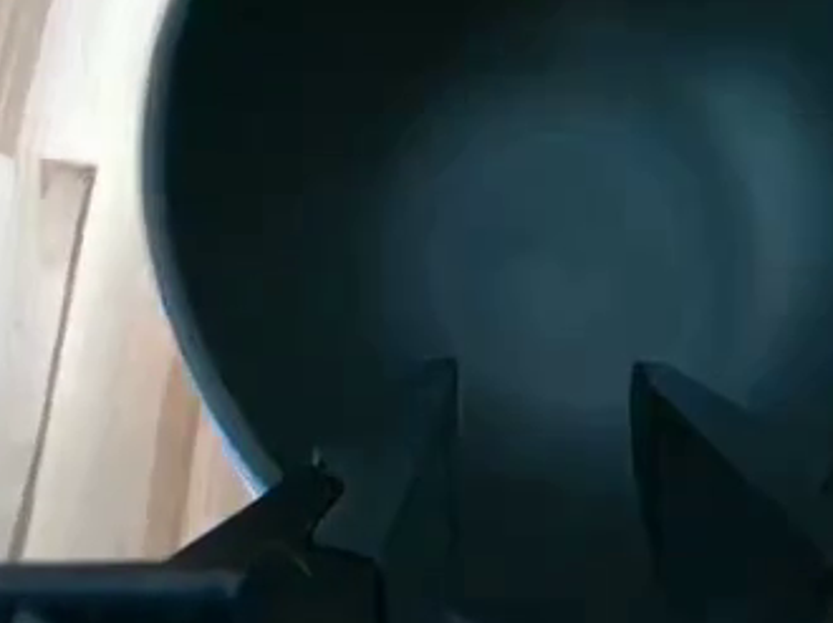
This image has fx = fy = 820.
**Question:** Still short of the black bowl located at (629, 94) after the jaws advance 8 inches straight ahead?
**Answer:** no

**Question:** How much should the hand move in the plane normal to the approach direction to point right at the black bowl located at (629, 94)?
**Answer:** right 2.5 centimeters / up 2.6 centimeters

